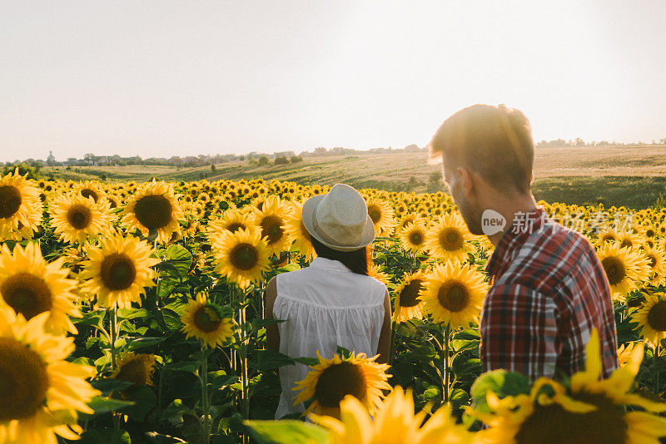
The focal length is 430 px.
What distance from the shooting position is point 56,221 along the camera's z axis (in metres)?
4.18

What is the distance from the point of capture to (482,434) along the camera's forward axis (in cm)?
79

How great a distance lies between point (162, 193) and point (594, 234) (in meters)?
8.68

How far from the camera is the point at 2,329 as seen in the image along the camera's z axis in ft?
3.44

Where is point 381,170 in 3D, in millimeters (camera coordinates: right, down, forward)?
(6084, -6500, 54156)

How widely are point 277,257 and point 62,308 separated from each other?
2.92 metres

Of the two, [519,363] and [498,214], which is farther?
[498,214]

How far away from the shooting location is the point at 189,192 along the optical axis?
11320 millimetres

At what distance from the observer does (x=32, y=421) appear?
105 centimetres

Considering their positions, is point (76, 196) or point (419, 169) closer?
point (76, 196)

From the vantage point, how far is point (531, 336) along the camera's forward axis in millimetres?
1587

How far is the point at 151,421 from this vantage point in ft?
10.9

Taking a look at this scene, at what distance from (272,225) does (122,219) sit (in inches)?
53.2

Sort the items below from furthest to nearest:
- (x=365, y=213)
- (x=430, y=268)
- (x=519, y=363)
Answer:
(x=430, y=268)
(x=365, y=213)
(x=519, y=363)

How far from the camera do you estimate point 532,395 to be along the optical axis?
2.48 ft

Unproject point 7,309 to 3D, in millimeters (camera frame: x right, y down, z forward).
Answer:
(-794, 214, 1059)

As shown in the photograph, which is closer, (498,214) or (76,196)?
(498,214)

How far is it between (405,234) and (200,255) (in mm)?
3686

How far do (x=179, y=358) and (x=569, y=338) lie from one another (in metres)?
3.93

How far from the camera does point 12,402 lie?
1.02m

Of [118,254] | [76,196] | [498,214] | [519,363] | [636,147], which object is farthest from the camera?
[636,147]

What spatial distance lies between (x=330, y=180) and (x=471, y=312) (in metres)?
43.2

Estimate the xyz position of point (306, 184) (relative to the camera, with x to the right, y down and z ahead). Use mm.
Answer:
(-2482, -3585, 41031)
